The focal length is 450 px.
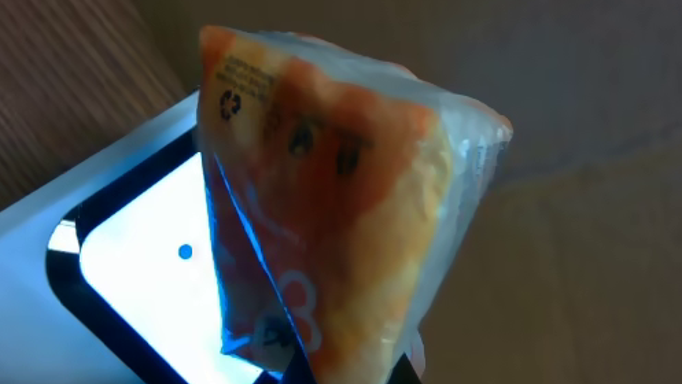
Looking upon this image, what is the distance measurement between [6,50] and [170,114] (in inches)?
4.02

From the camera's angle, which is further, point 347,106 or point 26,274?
point 26,274

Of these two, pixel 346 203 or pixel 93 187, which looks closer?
pixel 346 203

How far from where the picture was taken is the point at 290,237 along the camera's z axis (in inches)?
2.87

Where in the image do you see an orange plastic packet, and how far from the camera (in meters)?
(339, 189), 0.065 meters

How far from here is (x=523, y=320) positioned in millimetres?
222

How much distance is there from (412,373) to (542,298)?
0.17 meters

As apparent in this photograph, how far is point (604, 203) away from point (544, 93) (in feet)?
0.18

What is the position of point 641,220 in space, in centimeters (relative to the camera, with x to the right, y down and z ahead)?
(12.7, 1.2, 18.1)

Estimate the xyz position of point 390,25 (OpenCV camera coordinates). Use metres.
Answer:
(0.022, -0.072, 0.194)

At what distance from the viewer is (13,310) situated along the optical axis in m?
0.10

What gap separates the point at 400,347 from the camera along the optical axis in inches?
2.79

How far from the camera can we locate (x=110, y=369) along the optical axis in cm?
10.5

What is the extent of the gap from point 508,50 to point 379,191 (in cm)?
14.3

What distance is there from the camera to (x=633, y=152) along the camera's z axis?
0.17m

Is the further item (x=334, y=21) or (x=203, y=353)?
(x=334, y=21)

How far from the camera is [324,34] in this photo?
8.17 inches

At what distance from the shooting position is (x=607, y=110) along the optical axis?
170mm

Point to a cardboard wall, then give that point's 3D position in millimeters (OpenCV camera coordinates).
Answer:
(642, 118), at (117, -28, 166)
